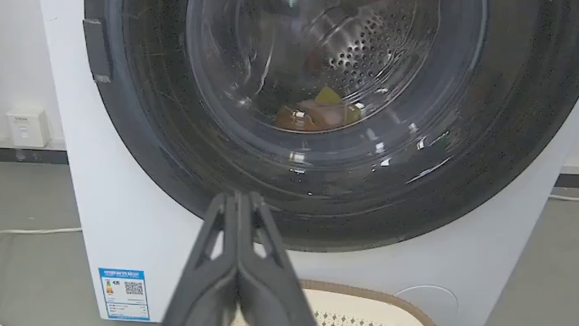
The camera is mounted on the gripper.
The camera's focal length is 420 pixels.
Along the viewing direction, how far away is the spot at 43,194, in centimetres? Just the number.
98.0

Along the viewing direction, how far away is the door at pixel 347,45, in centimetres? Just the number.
48.4

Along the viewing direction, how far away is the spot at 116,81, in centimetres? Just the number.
42.3

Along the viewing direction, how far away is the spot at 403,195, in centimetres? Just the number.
49.3

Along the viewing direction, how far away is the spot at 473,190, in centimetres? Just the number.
48.5

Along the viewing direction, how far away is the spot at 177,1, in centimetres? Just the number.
42.0

